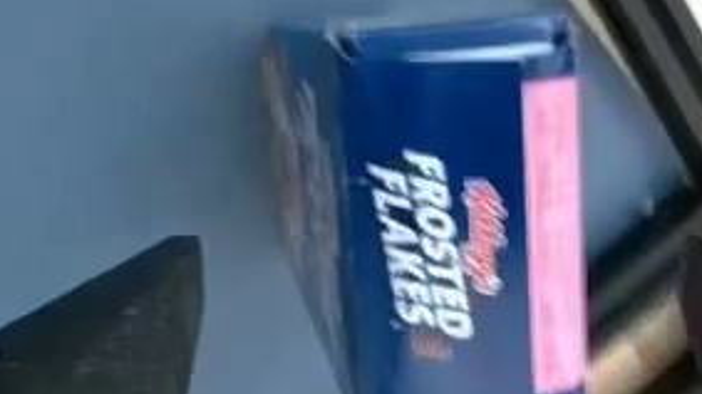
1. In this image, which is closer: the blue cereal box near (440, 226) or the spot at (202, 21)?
The blue cereal box near (440, 226).
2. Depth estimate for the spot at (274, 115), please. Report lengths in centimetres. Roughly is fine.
23 centimetres.
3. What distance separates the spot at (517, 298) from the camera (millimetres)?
138 millimetres.
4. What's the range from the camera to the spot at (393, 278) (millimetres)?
135 millimetres.
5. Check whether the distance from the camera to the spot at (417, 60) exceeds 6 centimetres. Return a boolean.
True
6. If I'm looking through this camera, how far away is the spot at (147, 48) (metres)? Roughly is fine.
0.24 metres.
